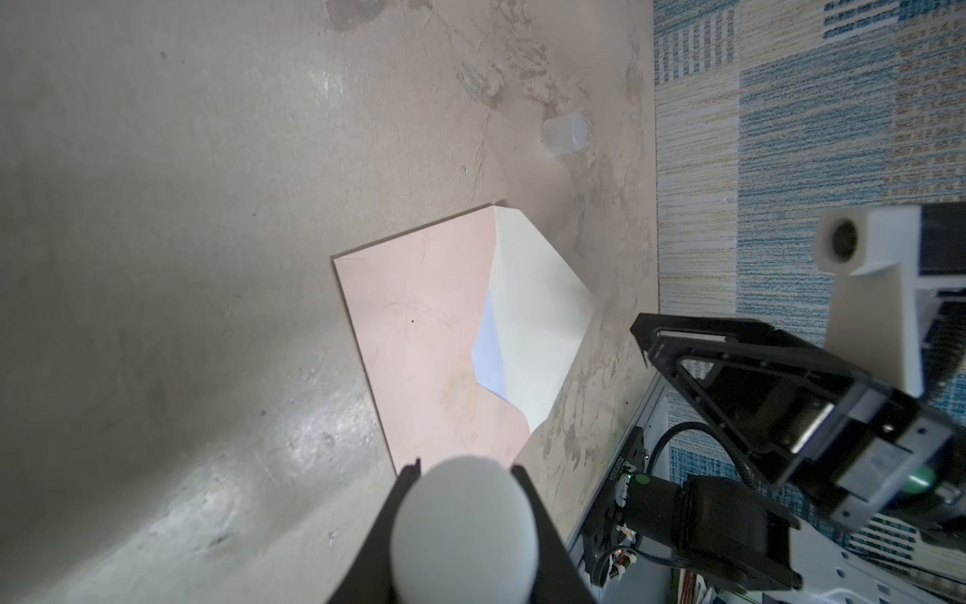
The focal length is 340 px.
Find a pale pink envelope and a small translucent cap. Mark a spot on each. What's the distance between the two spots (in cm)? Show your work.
Pale pink envelope: pixel (418, 323), depth ≈ 16.8 cm
Small translucent cap: pixel (564, 134), depth ≈ 24.8 cm
Offset across the image ≈ 15.6 cm
Depth offset = 24.8 - 16.8 = 8.0 cm
Distance = √(offset across the image² + depth offset²) = √(15.6² + 8.0²) = 17.5 cm
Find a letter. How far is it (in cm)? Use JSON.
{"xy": [491, 346], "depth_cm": 21.5}
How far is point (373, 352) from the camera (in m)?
0.15
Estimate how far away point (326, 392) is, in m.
0.13
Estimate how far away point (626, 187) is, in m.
0.42
